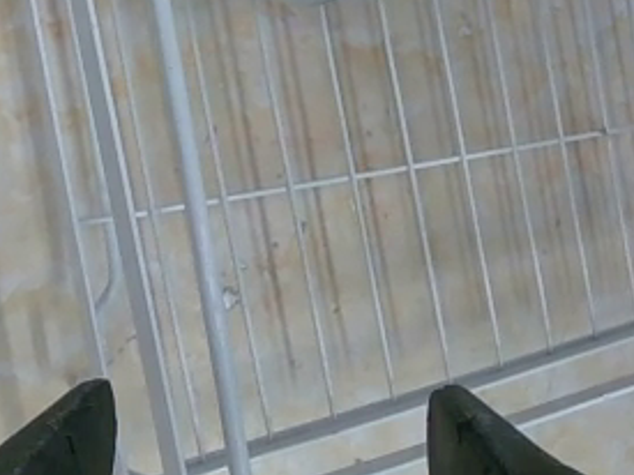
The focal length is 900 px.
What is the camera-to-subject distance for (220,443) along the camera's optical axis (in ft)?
1.137

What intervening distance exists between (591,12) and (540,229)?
11.6 centimetres

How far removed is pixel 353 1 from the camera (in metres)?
0.399

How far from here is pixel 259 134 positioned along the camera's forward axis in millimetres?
371

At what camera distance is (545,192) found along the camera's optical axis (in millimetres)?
442

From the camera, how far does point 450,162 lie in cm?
41.6

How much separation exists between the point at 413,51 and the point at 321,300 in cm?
12.1

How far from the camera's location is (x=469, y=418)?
0.412 ft

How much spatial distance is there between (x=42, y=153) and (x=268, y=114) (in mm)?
95

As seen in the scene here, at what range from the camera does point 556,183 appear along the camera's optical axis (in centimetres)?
44.5

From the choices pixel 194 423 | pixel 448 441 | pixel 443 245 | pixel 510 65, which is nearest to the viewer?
pixel 448 441

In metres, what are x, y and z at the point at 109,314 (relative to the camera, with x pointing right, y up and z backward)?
(-0.078, -0.029, -0.335)

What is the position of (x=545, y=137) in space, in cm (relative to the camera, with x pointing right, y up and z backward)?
(11.0, 4.8, -44.4)

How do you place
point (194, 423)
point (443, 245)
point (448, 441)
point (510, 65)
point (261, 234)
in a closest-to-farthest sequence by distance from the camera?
point (448, 441), point (194, 423), point (261, 234), point (443, 245), point (510, 65)

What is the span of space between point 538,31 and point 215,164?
7.30 inches

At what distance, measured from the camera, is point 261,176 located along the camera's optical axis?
0.370 meters

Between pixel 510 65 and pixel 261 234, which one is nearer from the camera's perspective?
pixel 261 234

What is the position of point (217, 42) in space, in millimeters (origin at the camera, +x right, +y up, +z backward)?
(-40, 78, -366)

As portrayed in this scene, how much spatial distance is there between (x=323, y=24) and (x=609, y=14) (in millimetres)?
169

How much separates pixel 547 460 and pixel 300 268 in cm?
27.0

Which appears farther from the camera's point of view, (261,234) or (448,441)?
(261,234)

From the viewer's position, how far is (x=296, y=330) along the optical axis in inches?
14.62

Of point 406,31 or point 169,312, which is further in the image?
point 406,31
